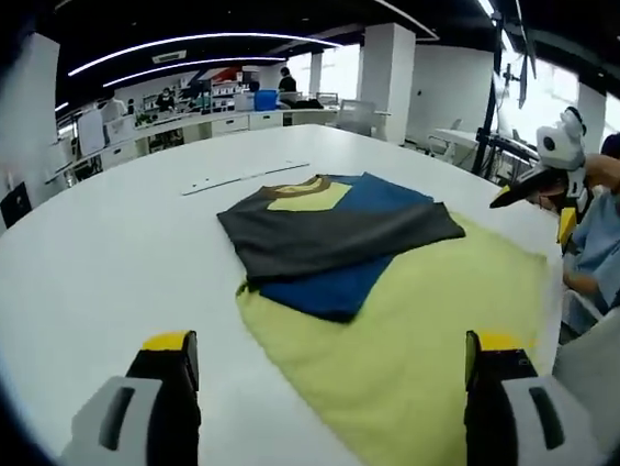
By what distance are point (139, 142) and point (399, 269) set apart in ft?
8.18

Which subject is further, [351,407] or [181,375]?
[351,407]

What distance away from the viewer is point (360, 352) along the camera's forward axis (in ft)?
0.51

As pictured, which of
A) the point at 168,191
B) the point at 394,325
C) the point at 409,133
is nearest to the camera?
the point at 394,325

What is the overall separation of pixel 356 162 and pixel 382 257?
370 millimetres

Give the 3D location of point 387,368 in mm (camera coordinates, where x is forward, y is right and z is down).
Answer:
(141, 55, 99)

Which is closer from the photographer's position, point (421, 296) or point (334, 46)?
point (421, 296)

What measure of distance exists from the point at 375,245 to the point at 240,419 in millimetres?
219

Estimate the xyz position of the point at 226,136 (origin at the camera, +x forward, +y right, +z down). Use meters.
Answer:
(0.874, -0.357, -0.402)

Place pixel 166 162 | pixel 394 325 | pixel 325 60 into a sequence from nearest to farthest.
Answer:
1. pixel 394 325
2. pixel 166 162
3. pixel 325 60

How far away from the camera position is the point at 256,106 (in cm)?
232.8

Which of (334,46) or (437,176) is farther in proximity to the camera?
(334,46)

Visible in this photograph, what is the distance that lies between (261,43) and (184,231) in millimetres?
7208

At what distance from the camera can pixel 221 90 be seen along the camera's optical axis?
15.957 feet

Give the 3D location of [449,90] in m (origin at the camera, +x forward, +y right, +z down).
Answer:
(3.492, 2.816, -2.994)

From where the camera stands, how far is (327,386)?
0.13 meters

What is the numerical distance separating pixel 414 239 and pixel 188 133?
4882 mm

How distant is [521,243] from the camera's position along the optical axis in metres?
0.27

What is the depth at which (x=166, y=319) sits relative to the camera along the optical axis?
0.17 metres

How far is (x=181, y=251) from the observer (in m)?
0.25

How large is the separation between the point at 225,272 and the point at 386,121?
176.41 inches

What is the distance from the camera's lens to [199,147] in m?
0.73

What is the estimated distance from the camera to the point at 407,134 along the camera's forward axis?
4.73 m
